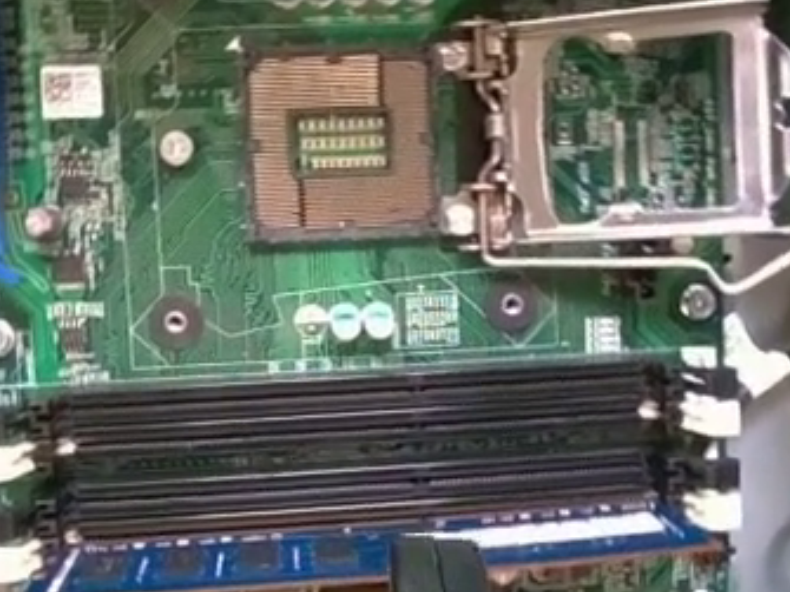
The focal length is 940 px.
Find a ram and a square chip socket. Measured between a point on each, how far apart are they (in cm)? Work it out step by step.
Ram: pixel (369, 553), depth ≈ 19.5 cm
Square chip socket: pixel (347, 140), depth ≈ 20.4 cm
Gap across the image ≈ 8.8 cm
Depth gap = 20.4 - 19.5 = 0.9 cm
Distance = sqrt(gap across the image^2 + depth gap^2) = sqrt(8.8^2 + 0.9^2) = 8.8 cm
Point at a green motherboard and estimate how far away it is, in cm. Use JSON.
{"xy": [201, 291], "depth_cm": 20.5}
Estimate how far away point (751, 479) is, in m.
0.227
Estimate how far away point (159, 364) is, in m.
0.205
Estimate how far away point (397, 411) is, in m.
0.204
